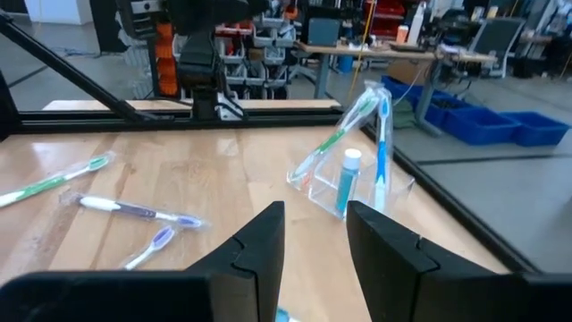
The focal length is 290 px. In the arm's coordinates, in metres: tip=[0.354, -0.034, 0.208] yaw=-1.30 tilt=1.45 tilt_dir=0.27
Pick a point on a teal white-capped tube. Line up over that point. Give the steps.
Teal white-capped tube: pixel (344, 182)
Where the gripper would land: below the image
Offset right in the image ~ 0.076 m
Offset up in the image ~ 0.256 m
Image right, in the arm's axes = (cos(yaw), sin(yaw)) = (cos(-1.30), sin(-1.30)) = (0.267, -0.964)
Image up, in the arm's axes = (-sin(yaw), cos(yaw)) = (0.964, 0.267)
Move = offset right * image right + offset up * image up = 0.076 * (0.267, -0.964) + 0.256 * (0.964, 0.267) = (0.267, -0.005) m
Target = tip + move = (0.354, -0.034) + (0.267, -0.005) = (0.621, -0.039) m
Length of the move = sqrt(0.267**2 + (-0.005)**2) = 0.267 m
Lined up before the move (within 0.02 m)? 0.267 >= 0.02, so no
